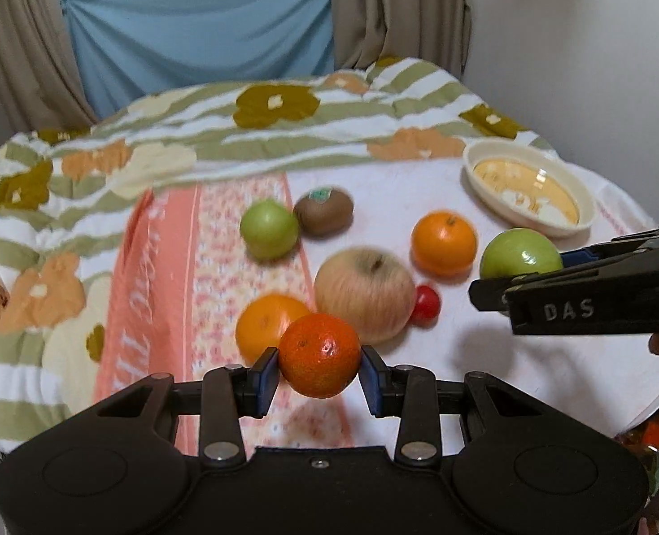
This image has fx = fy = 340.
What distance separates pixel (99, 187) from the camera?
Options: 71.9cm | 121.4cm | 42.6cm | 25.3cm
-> 71.9cm
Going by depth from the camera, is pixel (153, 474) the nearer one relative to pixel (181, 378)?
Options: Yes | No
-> Yes
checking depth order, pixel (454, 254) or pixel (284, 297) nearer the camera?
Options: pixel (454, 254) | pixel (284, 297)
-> pixel (284, 297)
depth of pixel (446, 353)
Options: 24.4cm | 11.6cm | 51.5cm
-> 24.4cm
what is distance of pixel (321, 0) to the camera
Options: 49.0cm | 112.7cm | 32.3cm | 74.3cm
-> 112.7cm
